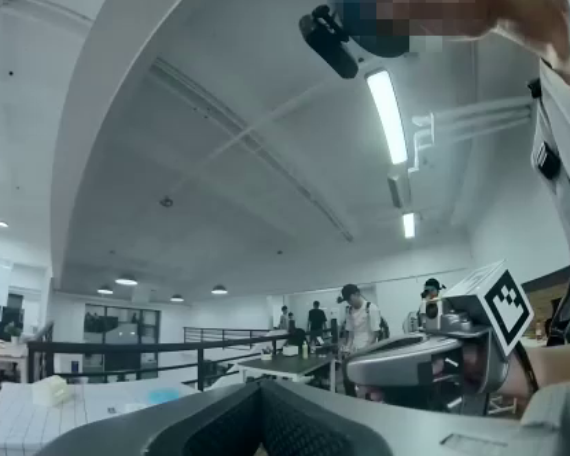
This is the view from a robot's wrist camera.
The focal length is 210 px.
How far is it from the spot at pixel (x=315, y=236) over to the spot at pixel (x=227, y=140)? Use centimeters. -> I'd say 363.5 centimeters.
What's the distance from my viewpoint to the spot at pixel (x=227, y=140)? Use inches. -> Somewhere near 114.2 inches.
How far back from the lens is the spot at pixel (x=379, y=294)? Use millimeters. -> 5354 millimeters or so.
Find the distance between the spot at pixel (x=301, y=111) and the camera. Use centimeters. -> It's 258.5 centimeters away.
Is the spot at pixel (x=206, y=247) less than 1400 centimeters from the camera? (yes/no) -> Yes
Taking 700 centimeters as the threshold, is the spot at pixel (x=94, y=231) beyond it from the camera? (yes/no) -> No
